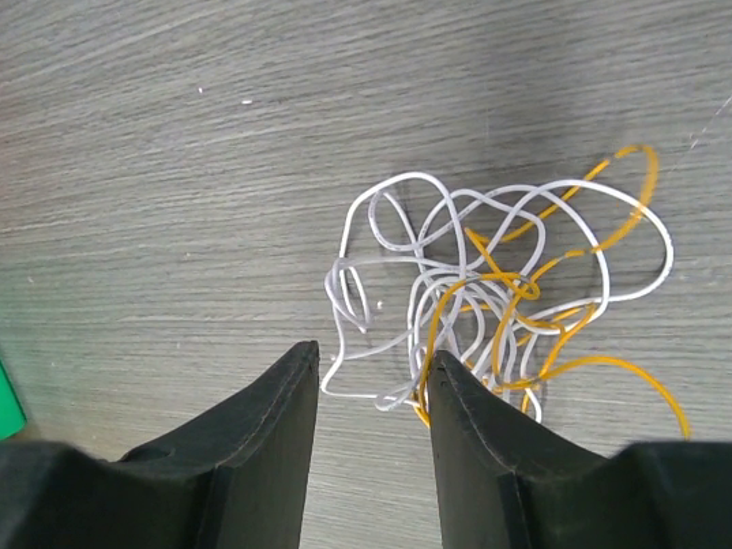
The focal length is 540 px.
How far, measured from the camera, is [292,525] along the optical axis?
106 millimetres

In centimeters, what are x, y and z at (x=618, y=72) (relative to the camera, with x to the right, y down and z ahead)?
(7.1, -5.7, 14.9)

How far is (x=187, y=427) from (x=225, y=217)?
0.146 m

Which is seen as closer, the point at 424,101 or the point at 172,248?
the point at 424,101

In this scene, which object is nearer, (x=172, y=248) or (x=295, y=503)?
(x=295, y=503)

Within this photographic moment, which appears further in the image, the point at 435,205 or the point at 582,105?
the point at 435,205

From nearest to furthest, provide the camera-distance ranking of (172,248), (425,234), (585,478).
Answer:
(585,478), (425,234), (172,248)

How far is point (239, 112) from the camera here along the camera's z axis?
206 millimetres

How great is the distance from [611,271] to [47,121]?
25.0 centimetres

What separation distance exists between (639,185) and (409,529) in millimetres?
173

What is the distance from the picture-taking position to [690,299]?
0.158 meters

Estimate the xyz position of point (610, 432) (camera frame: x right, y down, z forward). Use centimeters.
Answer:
(8.5, 5.5, 18.2)

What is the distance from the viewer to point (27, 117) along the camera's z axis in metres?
0.256

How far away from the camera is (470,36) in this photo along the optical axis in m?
0.162

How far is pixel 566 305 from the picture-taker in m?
0.172

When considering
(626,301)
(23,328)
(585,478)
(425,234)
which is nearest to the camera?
(585,478)

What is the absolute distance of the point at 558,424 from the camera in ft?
0.620

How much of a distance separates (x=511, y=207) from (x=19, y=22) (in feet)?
0.745

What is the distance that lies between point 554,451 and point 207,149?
18.5 centimetres

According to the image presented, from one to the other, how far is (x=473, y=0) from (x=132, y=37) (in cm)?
13.7

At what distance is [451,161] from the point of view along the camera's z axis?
17.7cm

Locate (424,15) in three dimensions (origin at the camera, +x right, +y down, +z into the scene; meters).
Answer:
(0.018, -0.080, 0.166)

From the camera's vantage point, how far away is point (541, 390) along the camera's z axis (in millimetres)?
188
